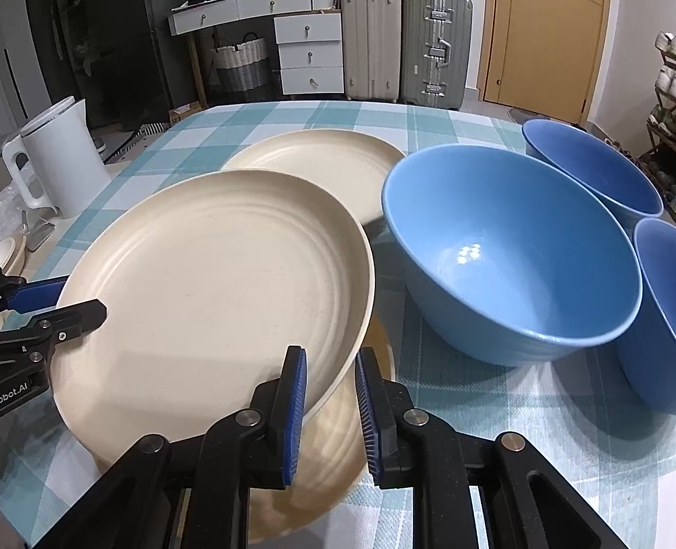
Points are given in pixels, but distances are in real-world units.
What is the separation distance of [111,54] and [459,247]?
8.975 feet

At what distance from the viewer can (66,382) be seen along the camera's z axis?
126mm

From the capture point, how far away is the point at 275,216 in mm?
207

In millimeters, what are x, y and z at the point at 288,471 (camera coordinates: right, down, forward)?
(-11, 44, 62)

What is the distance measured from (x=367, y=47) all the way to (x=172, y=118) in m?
1.367

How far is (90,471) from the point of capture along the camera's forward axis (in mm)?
148

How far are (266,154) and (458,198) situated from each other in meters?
0.244

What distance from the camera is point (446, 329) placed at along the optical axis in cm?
17.2

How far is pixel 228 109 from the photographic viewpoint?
22.02 inches

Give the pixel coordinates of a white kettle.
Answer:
[63, 157]

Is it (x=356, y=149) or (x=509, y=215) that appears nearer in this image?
(x=509, y=215)

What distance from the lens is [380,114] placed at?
497mm

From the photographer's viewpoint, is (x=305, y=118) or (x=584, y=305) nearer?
(x=584, y=305)

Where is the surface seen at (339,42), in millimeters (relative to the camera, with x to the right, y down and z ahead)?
(16, -1311, 1465)

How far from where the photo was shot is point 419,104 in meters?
1.668

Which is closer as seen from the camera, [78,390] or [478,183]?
[78,390]

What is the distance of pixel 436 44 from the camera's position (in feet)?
4.442

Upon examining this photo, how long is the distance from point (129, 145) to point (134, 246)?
86.90 inches
